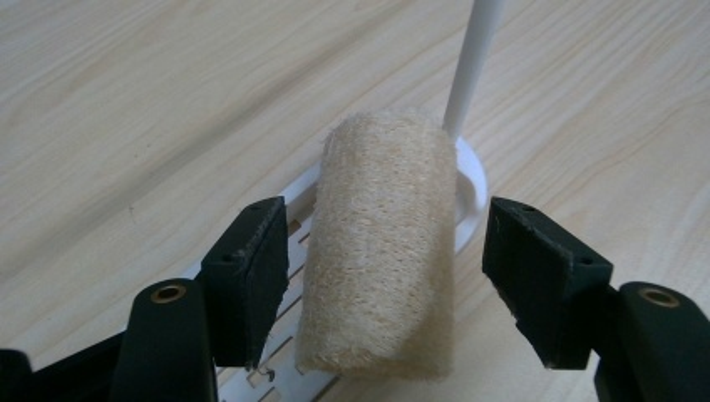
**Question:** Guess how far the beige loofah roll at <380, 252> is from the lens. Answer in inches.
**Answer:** 3.9 in

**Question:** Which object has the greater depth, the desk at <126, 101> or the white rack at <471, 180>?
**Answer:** The desk

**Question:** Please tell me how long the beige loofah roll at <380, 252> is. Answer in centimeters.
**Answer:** 7.5 cm

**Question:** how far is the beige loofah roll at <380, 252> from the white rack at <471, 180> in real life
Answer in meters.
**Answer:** 0.066 m

